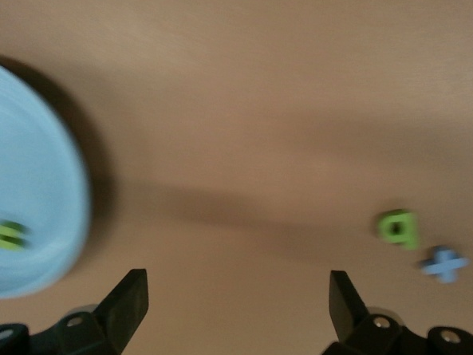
[INFO] the small green lower-case letter near (397, 223) lateral displacement from the fingertips: 11.9 centimetres right
[INFO] remaining TCP advance to the blue plate near (45, 199): 8.9 centimetres
[INFO] required lateral move for the blue plate near (45, 199): left
